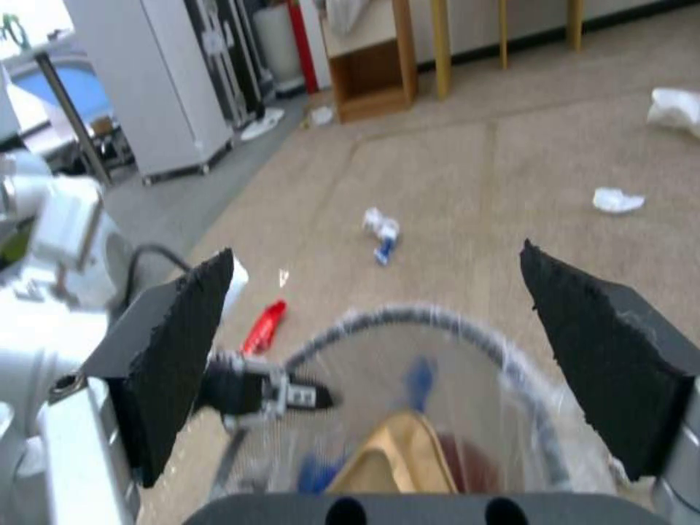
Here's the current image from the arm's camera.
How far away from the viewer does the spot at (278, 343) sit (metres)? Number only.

0.920

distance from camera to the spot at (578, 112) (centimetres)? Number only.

127.3

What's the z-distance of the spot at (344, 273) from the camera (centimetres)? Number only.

103.6

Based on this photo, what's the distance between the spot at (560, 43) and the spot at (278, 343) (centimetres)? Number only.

184.2

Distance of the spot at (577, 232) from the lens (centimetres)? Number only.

87.1

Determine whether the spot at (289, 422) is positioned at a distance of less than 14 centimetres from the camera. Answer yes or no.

no

